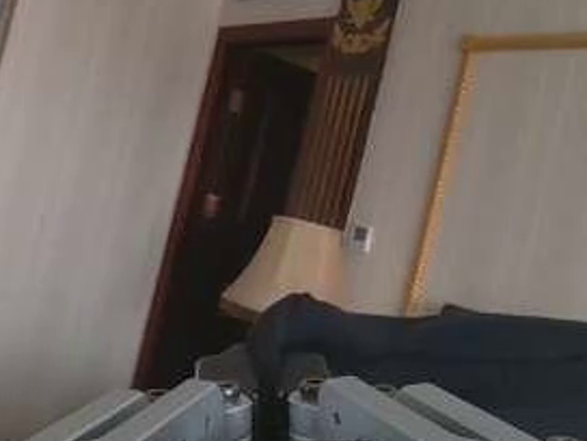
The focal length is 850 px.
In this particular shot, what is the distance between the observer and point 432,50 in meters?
2.79

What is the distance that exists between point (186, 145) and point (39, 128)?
71.1 centimetres

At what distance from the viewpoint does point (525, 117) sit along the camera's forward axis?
246.2 cm

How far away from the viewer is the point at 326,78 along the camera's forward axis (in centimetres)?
315.5

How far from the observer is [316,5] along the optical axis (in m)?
3.35

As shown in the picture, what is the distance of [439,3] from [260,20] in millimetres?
1040

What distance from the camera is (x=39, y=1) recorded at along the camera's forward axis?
339.8cm

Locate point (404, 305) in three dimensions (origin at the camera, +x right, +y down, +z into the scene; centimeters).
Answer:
(33.3, 25.8, 266.5)

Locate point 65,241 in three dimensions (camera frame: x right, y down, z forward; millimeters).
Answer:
(-988, 89, 3623)

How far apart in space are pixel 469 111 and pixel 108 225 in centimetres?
177.8

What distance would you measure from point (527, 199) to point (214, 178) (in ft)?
5.75

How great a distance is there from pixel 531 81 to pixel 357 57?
2.481ft

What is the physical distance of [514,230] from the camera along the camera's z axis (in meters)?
2.42

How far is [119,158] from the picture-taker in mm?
3720

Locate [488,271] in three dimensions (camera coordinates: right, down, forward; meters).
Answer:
(0.541, 0.139, 2.464)

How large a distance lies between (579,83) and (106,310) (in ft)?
7.51

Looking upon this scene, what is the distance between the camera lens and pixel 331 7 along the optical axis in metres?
3.27

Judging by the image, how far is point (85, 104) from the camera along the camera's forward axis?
3585 millimetres
